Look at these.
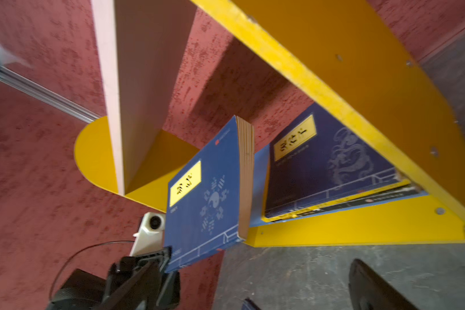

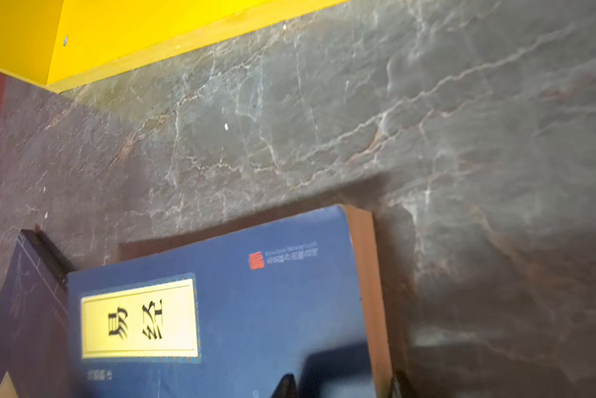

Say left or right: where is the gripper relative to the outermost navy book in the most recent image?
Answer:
Right
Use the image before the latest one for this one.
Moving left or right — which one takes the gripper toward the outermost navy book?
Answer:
Right
